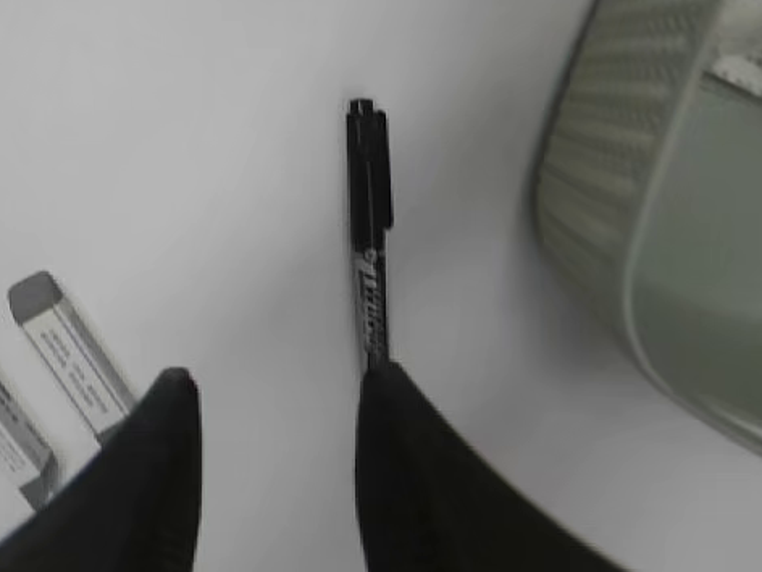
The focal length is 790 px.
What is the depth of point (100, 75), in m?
0.25
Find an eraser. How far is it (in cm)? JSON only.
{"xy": [44, 311], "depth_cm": 25.9}
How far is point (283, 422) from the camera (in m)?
0.28
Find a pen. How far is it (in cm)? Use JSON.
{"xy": [367, 121], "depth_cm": 25.2}
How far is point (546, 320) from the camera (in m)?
0.28
